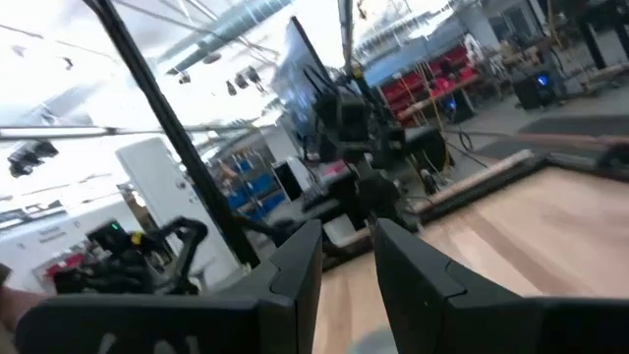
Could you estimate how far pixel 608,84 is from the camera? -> It's about 3.57 m away.
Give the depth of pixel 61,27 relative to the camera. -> About 3.27 m.
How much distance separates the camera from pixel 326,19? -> That's 4.37 m.
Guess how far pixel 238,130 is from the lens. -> Pixel 238,130 sits about 5.03 m away.
